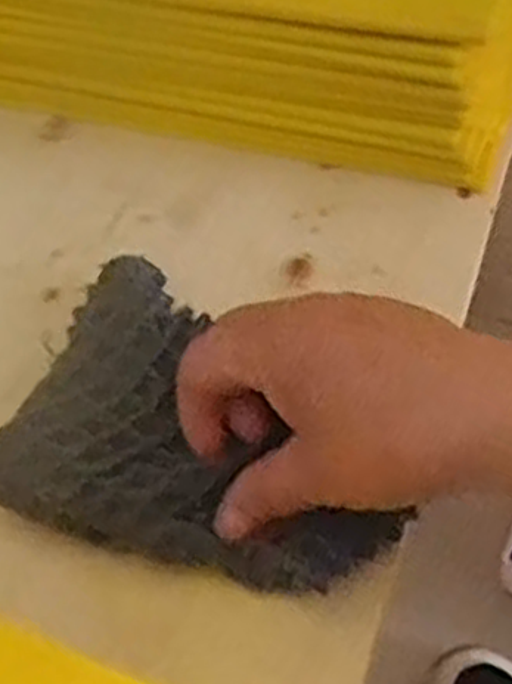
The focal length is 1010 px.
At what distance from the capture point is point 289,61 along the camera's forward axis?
1.458ft

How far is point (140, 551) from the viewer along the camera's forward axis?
36.1cm

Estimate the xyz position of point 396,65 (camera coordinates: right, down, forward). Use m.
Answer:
(0.060, -0.118, 0.428)

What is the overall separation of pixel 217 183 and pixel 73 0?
11.0 cm

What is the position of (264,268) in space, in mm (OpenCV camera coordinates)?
(4, -33, 454)

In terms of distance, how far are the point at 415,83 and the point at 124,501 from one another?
21.5 cm

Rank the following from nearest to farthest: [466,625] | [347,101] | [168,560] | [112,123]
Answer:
[168,560]
[347,101]
[112,123]
[466,625]

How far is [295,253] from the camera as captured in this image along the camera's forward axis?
17.96 inches

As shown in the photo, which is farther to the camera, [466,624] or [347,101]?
[466,624]

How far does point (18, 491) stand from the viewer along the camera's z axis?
14.44 inches

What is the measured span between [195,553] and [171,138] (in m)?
0.227

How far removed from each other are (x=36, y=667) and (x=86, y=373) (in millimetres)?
144

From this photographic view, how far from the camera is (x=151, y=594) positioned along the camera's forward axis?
1.185ft

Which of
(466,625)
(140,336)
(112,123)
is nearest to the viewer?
(140,336)

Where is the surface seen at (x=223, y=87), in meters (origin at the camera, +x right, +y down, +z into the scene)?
(-0.015, -0.119, 0.467)

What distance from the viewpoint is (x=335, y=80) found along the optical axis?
0.444 meters

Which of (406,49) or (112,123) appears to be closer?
(406,49)

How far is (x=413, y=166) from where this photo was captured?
1.539 feet

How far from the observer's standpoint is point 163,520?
35.9 cm

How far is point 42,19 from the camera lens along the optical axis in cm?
47.2

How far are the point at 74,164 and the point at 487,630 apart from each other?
47.2 cm

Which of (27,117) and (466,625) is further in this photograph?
(466,625)

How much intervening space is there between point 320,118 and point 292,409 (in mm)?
177
